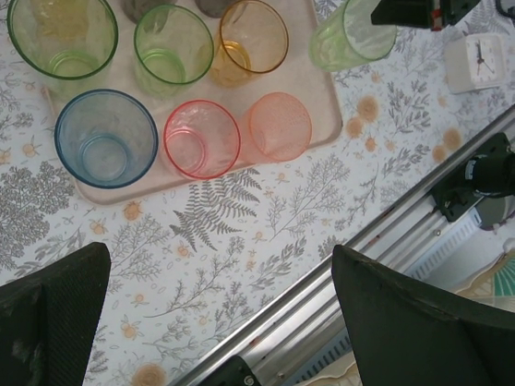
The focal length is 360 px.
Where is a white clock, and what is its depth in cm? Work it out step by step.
Location: (474, 57)
Edges: (471, 35), (480, 89)
Size in the image = sqrt((480 - 471)^2 + (89 - 35)^2) = 55 px
True size ≈ 8.9 cm
Distance = focal length * true size / size in the image = 360 * 8.9 / 55 = 58.3 cm
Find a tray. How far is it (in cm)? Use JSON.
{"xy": [296, 78], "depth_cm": 51.5}
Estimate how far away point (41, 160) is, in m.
0.412
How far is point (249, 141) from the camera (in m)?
0.431
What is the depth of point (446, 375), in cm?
7.4
